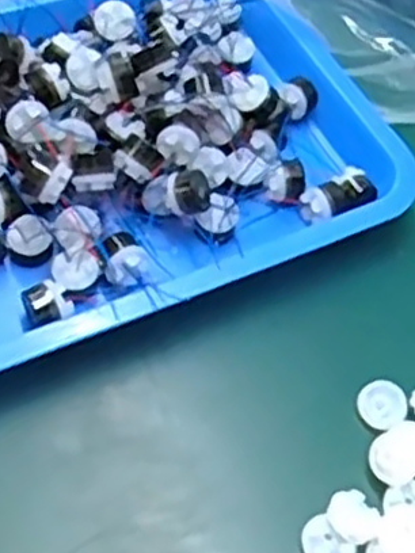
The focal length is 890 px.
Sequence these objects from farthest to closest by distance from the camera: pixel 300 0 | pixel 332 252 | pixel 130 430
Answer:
pixel 300 0 > pixel 332 252 > pixel 130 430

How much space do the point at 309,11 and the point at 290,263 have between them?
207 millimetres

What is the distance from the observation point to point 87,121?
0.437 meters

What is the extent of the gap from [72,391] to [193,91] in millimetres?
174

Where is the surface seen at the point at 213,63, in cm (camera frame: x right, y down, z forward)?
(0.4, -12.5, 50.8)

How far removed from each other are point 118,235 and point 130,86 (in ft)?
0.266

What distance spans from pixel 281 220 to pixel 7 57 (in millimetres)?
169

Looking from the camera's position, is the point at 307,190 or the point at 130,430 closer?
the point at 130,430

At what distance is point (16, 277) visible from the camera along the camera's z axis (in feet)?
1.421

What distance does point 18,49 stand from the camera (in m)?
0.468

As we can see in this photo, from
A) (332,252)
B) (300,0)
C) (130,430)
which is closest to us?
(130,430)

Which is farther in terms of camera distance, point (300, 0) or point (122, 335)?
point (300, 0)

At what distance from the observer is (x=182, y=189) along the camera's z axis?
43.7 centimetres

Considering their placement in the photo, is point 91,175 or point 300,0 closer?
point 91,175

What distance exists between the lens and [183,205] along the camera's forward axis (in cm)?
43.7

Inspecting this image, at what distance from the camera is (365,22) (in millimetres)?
570

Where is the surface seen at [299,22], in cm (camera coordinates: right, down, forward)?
(5.4, -15.0, 51.2)

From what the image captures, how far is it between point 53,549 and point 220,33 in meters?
0.307

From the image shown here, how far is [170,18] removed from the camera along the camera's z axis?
1.704ft

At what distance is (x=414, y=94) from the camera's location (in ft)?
1.736

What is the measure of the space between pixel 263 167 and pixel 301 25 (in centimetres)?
10.2

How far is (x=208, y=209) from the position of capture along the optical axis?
44.2 cm

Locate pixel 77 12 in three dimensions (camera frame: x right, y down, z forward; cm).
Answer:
(-7.8, -15.8, 51.5)
